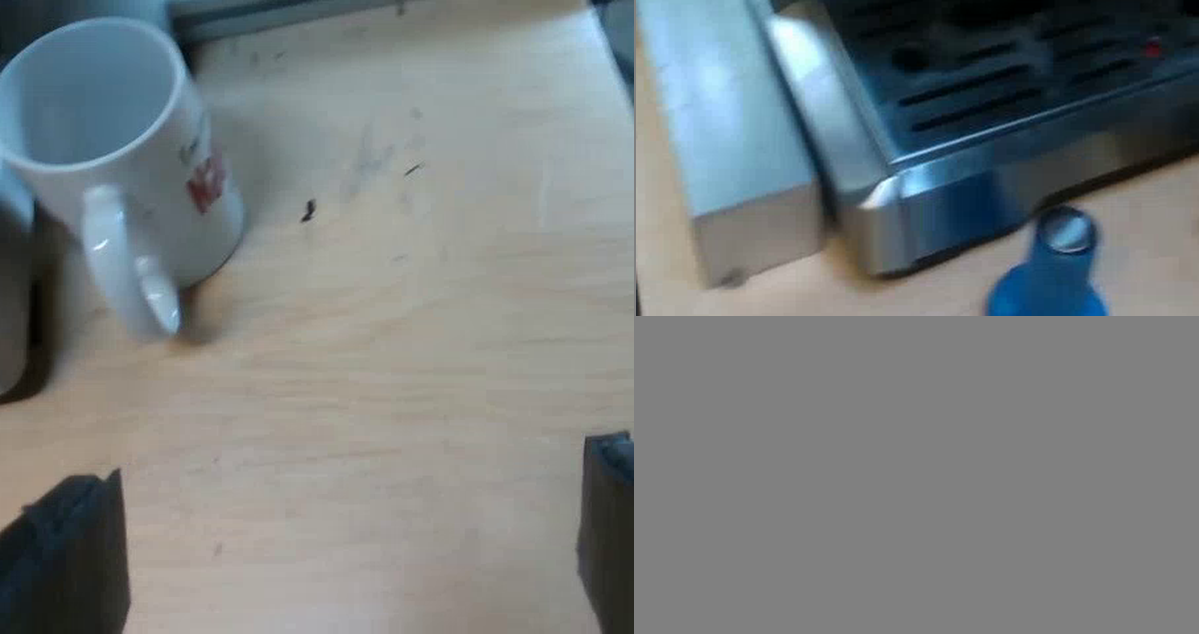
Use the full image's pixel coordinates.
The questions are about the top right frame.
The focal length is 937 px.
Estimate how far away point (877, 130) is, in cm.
40.1
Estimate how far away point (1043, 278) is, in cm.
35.5
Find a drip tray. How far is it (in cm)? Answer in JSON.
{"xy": [1106, 54], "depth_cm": 44.1}
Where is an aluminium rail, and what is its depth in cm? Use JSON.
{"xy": [687, 39], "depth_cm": 44.4}
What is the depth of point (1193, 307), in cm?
41.0
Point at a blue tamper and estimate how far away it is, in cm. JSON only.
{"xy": [1047, 312], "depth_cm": 36.8}
